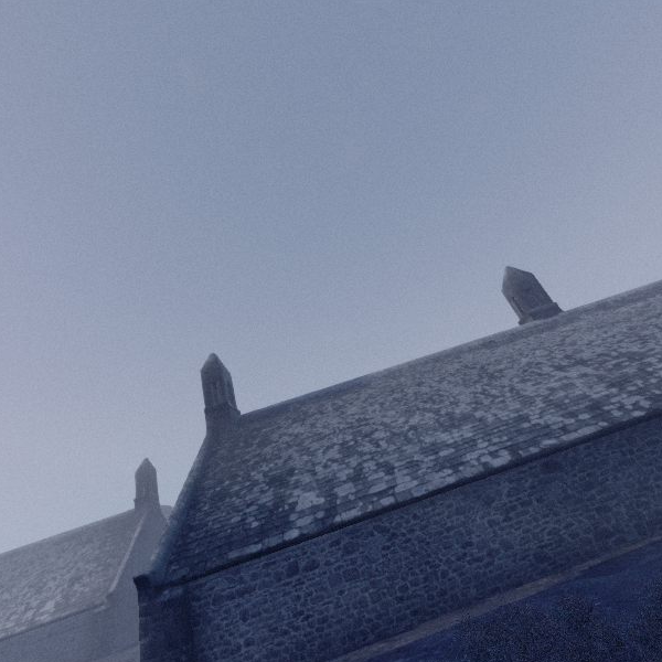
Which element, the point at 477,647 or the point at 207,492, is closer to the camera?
the point at 477,647

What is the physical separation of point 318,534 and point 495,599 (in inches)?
195

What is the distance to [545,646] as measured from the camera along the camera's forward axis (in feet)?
18.7

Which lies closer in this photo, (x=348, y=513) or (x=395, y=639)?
(x=395, y=639)

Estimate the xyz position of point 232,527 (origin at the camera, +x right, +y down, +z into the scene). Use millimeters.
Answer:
(-3234, 6438, 11627)

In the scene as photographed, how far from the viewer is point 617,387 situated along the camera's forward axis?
12.9 m

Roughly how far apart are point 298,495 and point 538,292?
18.0m

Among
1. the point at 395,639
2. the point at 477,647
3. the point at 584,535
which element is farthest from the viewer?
the point at 584,535

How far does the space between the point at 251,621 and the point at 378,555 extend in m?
3.94

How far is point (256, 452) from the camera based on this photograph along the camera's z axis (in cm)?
1529

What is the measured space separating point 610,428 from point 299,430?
1136 centimetres

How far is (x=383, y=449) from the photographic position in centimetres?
1322

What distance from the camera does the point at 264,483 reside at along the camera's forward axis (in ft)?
43.5

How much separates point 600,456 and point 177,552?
13.6m

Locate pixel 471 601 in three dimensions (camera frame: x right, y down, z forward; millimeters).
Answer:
(3790, 7329, 9720)

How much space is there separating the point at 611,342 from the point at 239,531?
1734 centimetres

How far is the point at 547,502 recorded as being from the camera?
34.8 ft

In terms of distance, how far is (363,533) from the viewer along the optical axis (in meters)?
10.6

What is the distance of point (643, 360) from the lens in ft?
46.1

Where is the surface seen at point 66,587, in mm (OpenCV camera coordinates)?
(-19231, 18672, 25905)

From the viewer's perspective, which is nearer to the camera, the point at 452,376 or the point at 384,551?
the point at 384,551

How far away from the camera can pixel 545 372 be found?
49.6 ft

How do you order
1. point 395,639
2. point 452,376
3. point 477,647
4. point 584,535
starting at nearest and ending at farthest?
point 477,647
point 395,639
point 584,535
point 452,376
